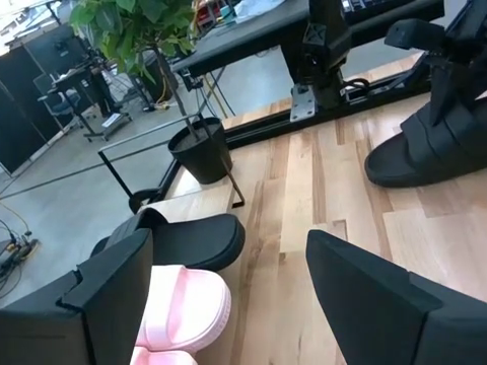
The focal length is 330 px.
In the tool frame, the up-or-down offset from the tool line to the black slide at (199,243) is 19.5 centimetres down.
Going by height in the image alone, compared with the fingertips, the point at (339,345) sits lower.
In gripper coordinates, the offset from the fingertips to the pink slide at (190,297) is 2.3 centimetres to the left, 18.9 centimetres down and 20.8 centimetres forward.
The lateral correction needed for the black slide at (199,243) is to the left.
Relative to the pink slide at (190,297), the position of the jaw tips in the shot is higher.
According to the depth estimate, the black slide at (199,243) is 49.6 centimetres from the camera.
